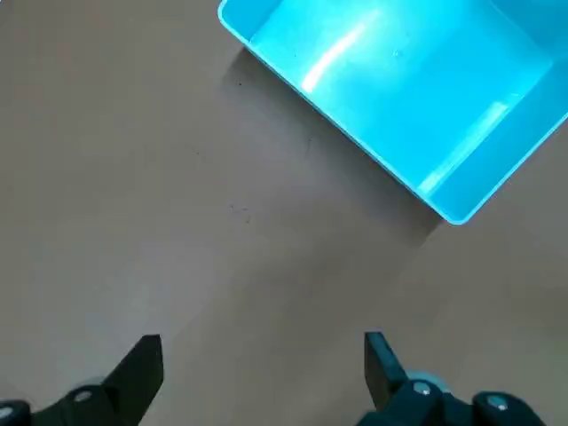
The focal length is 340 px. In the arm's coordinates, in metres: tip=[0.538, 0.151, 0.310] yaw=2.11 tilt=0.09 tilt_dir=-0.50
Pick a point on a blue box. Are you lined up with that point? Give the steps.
Blue box: at (418, 98)
Spot straight below the gripper: (296, 218)
Offset right in the image ≈ 0.151 m
Offset up in the image ≈ 0.152 m
Image right, in the arm's axes = (cos(yaw), sin(yaw)) = (cos(2.11), sin(2.11)) = (-0.513, 0.858)
Image up, in the arm's axes = (-sin(yaw), cos(yaw)) = (-0.858, -0.513)
Move = offset right × image right + offset up × image up = 0.151 × (-0.513, 0.858) + 0.152 × (-0.858, -0.513) = (-0.208, 0.052) m
Goal = tip + move = (0.538, 0.151) + (-0.208, 0.052) = (0.330, 0.203) m
Length of the move = √((-0.208)² + 0.052²) = 0.214 m
Lined up (within 0.02 m)? 0.214 ≥ 0.02, so no
